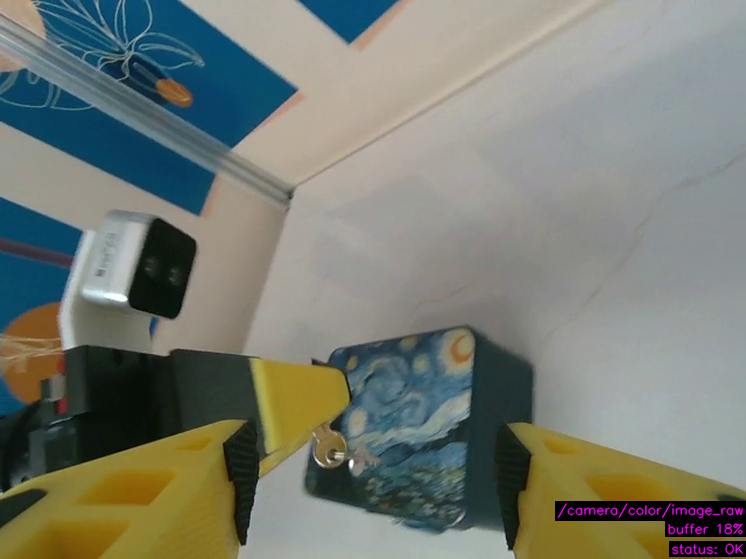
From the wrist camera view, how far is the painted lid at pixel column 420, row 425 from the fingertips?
235mm
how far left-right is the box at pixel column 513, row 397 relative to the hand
Right by 98mm
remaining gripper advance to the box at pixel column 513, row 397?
183mm
